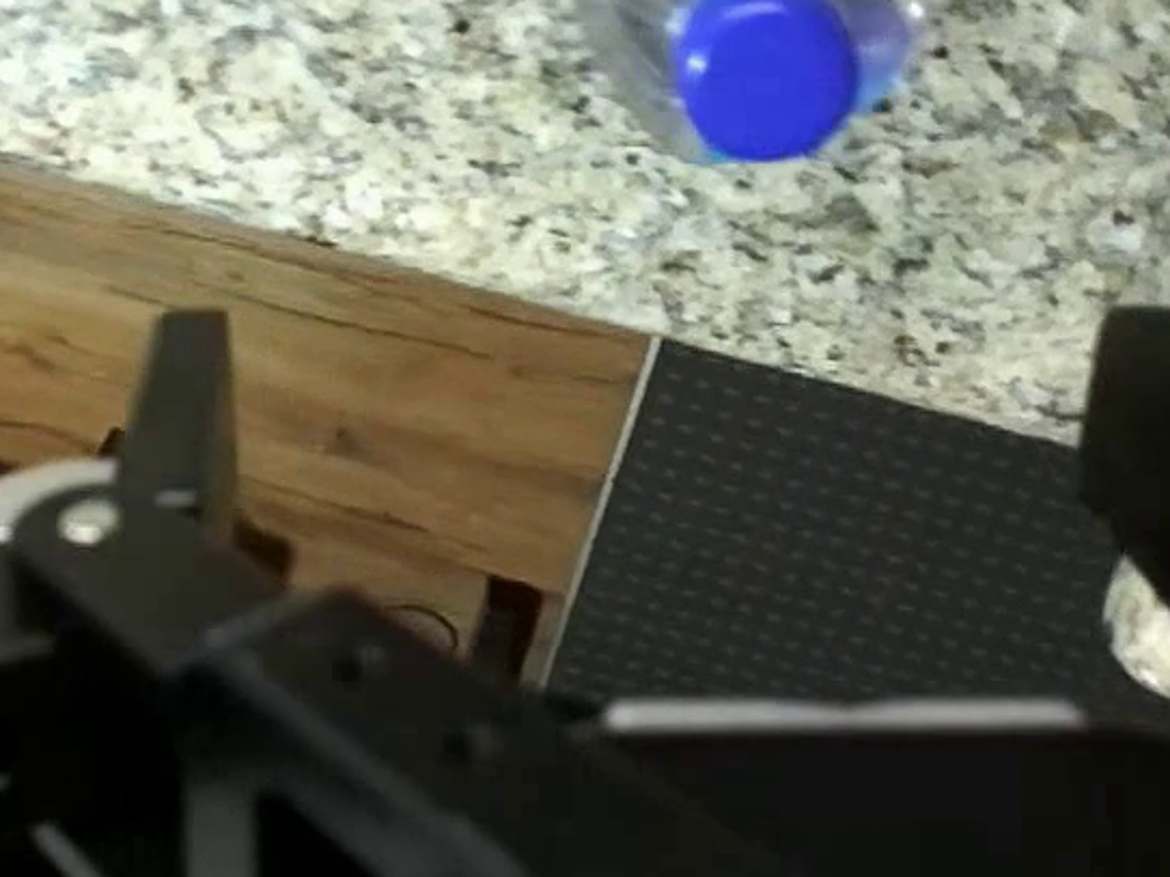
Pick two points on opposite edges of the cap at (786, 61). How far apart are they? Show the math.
Real size: about 3.0 cm
Edges: (673, 61), (856, 61)
Size in pixels = 856 - 673 = 183 px
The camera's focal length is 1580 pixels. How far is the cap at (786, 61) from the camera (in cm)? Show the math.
Distance from the camera = focal length * real size / size in pixels = 1580 * 3.0 / 183 = 25.9 cm
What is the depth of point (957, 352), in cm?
47.3
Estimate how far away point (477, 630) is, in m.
1.611
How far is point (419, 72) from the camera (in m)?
0.463
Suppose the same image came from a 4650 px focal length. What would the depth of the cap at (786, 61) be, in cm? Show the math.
Distance from the camera = focal length * real size / size in pixels = 4650 * 3.0 / 183 = 76.2 cm
